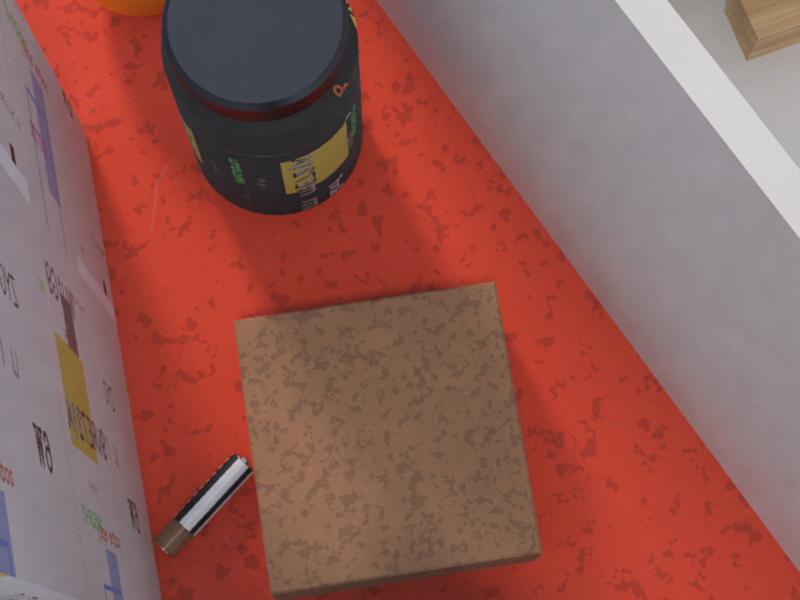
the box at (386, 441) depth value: 61.0 cm
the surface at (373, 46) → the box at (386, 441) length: 17.1 cm
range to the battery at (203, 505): 63.2 cm
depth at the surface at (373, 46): 68.6 cm
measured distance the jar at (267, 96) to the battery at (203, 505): 16.5 cm
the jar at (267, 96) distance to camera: 55.4 cm
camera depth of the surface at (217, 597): 63.4 cm
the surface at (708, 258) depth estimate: 51.3 cm
